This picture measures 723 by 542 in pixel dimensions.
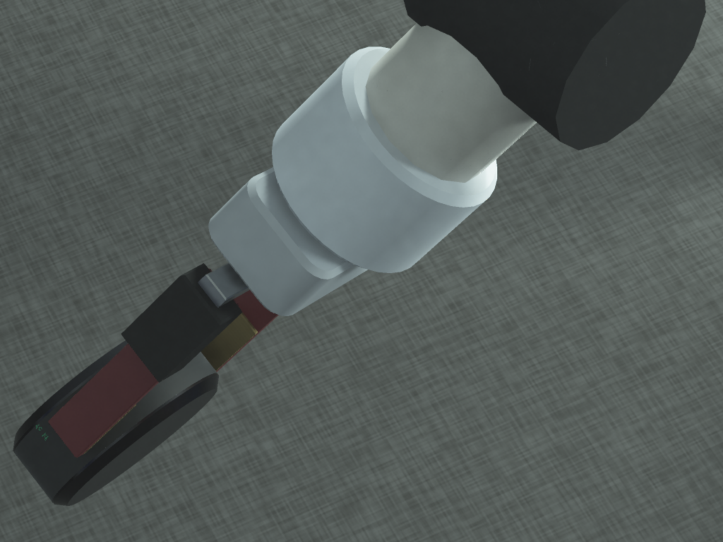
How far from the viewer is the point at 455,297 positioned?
50.84 inches

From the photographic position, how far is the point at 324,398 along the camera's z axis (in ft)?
4.112

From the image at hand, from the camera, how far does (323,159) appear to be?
84.0cm

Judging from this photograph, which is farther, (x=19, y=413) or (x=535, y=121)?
(x=19, y=413)

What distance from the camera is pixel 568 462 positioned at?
4.029ft

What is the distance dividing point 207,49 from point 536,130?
0.202 m

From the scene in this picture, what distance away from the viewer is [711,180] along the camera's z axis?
133.8 cm

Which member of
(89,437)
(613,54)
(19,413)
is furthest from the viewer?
(19,413)

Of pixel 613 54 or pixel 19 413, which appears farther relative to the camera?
pixel 19 413

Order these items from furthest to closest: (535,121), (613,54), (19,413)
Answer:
1. (19,413)
2. (535,121)
3. (613,54)

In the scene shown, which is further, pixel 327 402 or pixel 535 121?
pixel 327 402

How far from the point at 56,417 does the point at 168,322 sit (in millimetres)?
84

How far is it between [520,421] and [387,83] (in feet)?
1.452

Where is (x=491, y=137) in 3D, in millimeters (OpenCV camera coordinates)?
(45, -47, 825)

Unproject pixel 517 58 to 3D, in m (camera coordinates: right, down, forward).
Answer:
(0.052, -0.070, 0.785)

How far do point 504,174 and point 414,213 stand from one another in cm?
50.9

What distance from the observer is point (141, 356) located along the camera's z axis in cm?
87.5

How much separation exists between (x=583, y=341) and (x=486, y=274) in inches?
2.68

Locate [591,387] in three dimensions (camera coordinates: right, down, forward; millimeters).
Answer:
(122, 62, 1255)

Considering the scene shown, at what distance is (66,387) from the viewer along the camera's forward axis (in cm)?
93.3

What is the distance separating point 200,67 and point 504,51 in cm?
62.2

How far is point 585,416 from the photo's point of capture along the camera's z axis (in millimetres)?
1245

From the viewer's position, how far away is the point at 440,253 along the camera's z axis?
1310 mm
